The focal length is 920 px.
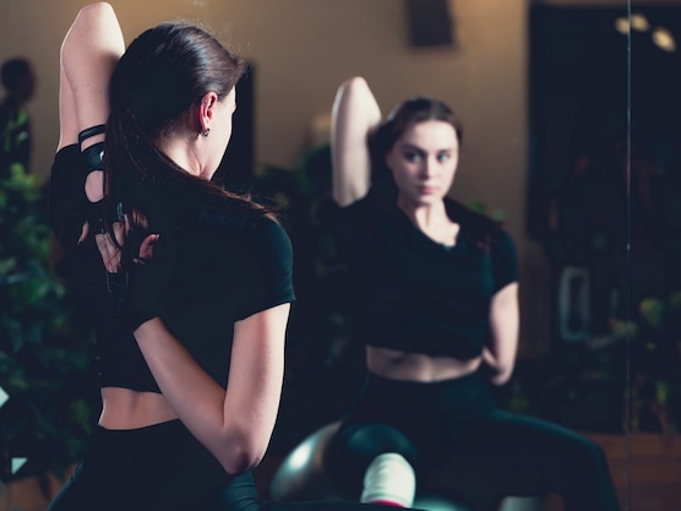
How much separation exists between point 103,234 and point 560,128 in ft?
4.31

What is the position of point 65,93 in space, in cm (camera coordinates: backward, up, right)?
(-199, 35, -59)

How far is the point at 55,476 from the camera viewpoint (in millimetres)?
2422

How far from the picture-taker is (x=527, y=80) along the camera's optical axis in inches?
99.2

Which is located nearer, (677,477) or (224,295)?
(224,295)

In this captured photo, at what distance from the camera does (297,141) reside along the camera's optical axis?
243cm

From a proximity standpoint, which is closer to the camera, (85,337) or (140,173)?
(140,173)

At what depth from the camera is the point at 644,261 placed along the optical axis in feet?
8.54

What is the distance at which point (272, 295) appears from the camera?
5.64ft

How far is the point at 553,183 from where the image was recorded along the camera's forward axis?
2547mm

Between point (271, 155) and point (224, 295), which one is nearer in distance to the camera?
point (224, 295)

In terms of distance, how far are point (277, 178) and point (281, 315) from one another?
741 mm

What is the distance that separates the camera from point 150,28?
1999 mm

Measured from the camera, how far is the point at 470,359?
247 centimetres

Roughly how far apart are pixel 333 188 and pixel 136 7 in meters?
0.67

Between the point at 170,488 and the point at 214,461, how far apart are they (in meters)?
0.09

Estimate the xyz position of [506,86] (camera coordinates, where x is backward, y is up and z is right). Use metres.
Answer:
(-2.50, 0.46, 0.45)

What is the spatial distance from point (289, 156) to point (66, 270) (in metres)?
0.66

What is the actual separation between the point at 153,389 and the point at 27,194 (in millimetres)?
916

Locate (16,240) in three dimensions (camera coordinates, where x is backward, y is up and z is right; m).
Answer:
(-2.44, 0.04, -0.85)

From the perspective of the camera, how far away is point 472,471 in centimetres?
241
